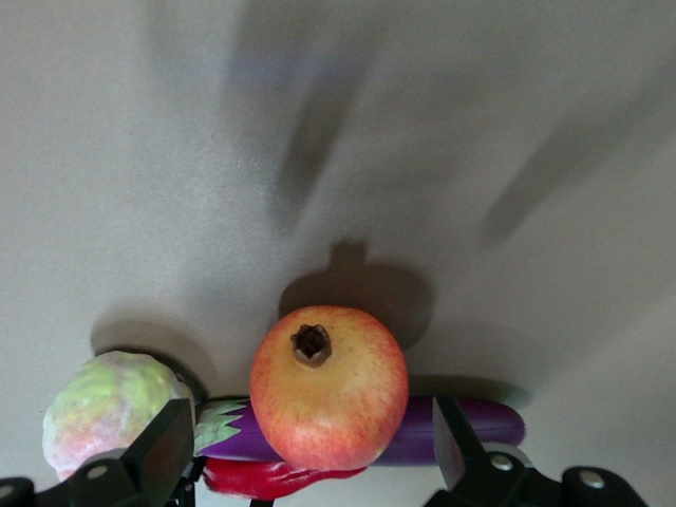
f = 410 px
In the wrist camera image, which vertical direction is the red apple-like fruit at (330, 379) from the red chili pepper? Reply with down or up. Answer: up
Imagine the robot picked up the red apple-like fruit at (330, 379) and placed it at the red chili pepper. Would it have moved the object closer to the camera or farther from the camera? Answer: farther
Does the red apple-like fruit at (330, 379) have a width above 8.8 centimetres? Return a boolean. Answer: false
